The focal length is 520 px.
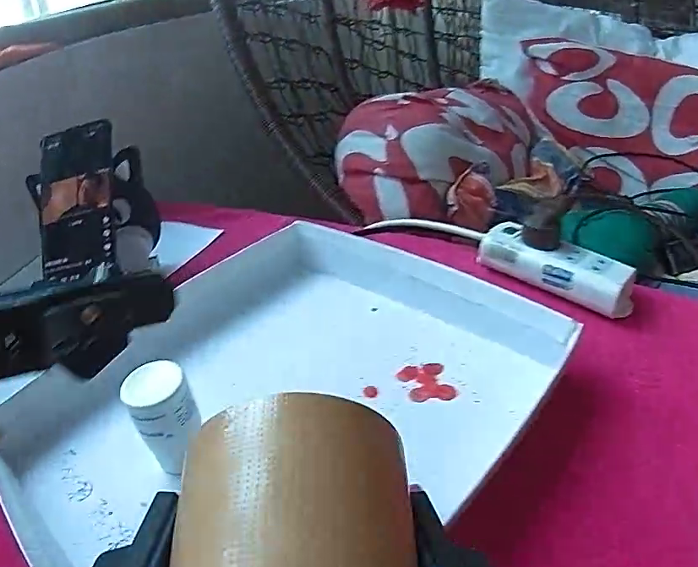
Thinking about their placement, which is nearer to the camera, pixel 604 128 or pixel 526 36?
pixel 604 128

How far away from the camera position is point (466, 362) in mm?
336

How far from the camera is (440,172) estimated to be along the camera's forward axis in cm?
51.7

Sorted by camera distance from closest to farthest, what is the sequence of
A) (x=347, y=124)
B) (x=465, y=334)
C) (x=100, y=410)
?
(x=100, y=410) < (x=465, y=334) < (x=347, y=124)

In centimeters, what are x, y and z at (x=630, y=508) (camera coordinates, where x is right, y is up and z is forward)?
(15.4, -11.1, 22.9)

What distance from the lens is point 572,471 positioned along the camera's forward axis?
255 millimetres

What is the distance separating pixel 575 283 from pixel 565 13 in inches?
27.13

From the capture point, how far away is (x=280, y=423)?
0.304ft

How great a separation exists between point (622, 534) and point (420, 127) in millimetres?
430

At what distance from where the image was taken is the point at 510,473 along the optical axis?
10.21 inches

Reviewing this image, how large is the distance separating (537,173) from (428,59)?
0.300 m

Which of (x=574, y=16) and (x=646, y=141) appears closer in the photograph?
(x=646, y=141)

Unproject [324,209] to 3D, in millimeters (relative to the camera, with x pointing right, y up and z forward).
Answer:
(-24, 78, 546)

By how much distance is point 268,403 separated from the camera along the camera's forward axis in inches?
3.81

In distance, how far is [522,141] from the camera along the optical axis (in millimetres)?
676

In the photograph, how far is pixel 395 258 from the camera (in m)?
0.391

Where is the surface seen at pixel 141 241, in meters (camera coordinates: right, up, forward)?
(-0.190, 0.043, 0.457)

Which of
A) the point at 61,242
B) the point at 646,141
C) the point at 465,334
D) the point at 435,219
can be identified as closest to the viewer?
the point at 465,334

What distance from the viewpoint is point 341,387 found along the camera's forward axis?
32.4 cm

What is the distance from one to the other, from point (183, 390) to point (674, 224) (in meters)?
0.564

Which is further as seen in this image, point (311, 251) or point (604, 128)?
point (604, 128)

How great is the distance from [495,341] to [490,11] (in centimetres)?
71.8

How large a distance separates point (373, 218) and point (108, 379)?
29.8cm
